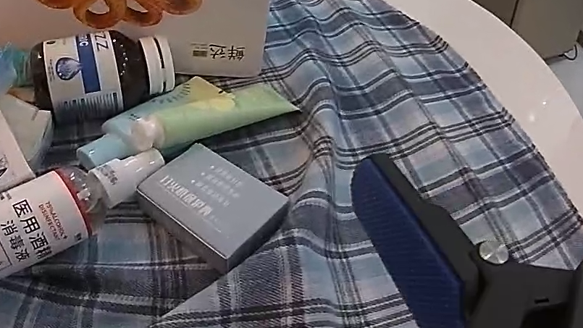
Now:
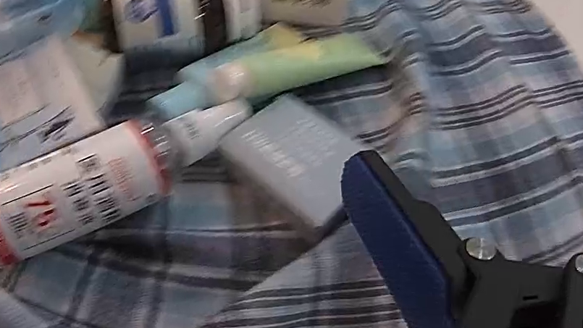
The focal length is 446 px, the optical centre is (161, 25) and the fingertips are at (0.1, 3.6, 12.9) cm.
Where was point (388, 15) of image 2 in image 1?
[302, 64]
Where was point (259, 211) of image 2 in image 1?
[174, 247]
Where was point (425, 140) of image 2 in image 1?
[329, 179]
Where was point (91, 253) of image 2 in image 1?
[28, 286]
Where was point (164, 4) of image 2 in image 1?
[89, 63]
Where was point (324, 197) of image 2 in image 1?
[232, 233]
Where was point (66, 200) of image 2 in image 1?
[3, 238]
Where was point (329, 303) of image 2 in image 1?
[239, 324]
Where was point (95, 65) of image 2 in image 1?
[28, 119]
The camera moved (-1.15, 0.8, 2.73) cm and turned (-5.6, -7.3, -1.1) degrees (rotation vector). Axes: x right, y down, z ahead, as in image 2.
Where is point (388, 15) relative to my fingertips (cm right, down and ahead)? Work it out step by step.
Same point in image 1: (302, 64)
Lens distortion: too large to triangulate
Estimated depth ≈ 27.8 cm
Right of the camera ≈ 15.6 cm
Down from the camera ≈ -0.7 cm
From the fingertips = (right, down, depth) - fingertips = (15.6, -0.7, 27.8) - (0.1, 3.6, 12.9) = (15.5, -4.3, 14.9) cm
Would the fingertips close on that exact spot? no
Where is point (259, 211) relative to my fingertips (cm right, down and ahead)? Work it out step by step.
Same point in image 1: (174, 247)
Lens distortion: too large to triangulate
Estimated depth ≈ 18.2 cm
Right of the camera ≈ 4.3 cm
Down from the camera ≈ 8.2 cm
From the fingertips = (right, down, depth) - fingertips = (4.3, 8.2, 18.2) - (0.1, 3.6, 12.9) = (4.2, 4.6, 5.3) cm
Would the fingertips close on that exact spot? no
